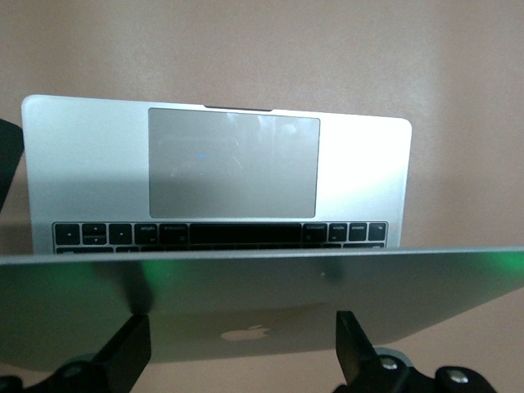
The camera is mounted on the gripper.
need to line the fingers up with the laptop seen at <128, 176>, which way, left or right?
[A] left
[B] right
A
what is distance of the laptop seen at <128, 176> to the camera
[A] 239 mm
[B] 35 mm
[C] 126 mm
[D] 67 mm
A
How far is the laptop seen at <128, 176> from the tool's pointing line, up or down, in the wrist camera image?
[A] 73 mm up
[B] 73 mm down
A
